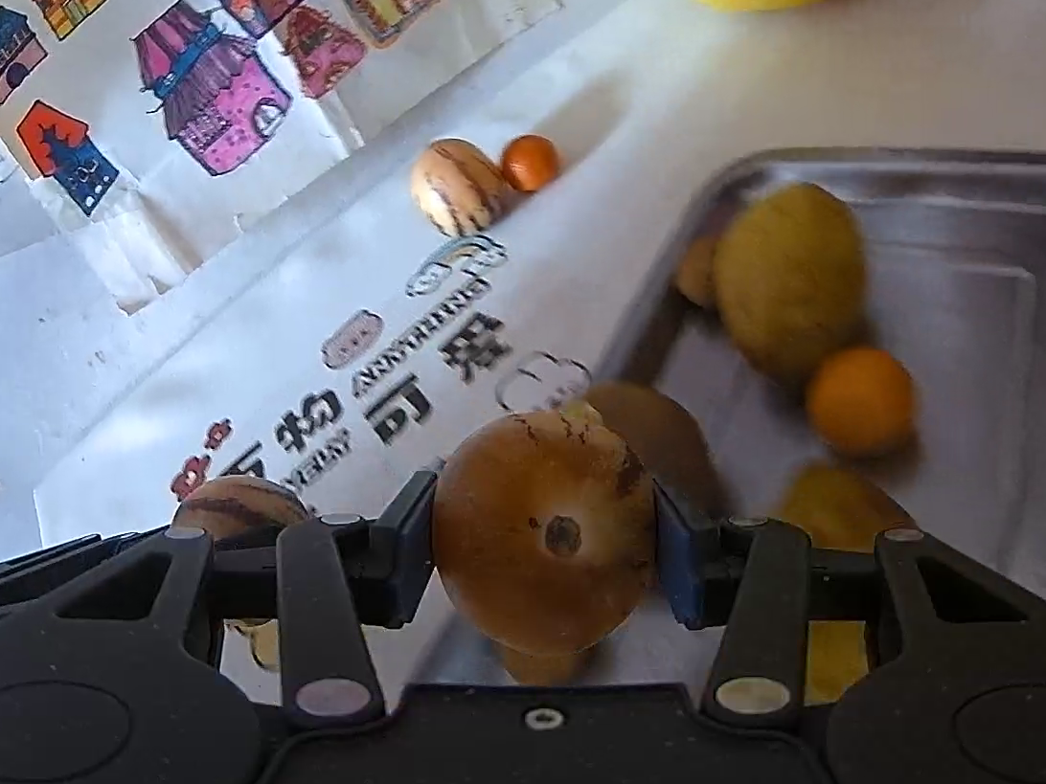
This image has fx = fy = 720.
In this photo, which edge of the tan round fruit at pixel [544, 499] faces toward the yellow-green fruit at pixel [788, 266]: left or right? right
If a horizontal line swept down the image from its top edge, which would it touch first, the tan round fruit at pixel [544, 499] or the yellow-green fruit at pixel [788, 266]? the yellow-green fruit
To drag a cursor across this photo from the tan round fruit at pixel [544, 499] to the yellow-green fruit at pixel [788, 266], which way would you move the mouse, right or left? right
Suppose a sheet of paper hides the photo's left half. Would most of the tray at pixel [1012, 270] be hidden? no
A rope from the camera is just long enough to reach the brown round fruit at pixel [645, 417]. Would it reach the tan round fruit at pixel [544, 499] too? yes
